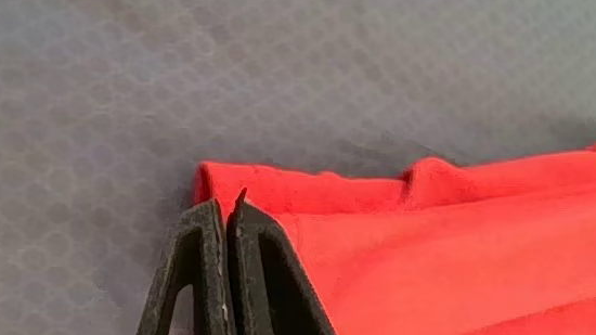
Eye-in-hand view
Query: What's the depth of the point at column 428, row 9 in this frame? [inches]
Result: 11.6 in
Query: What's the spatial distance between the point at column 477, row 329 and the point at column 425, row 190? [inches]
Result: 1.9 in
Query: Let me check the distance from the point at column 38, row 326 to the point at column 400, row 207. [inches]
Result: 4.8 in
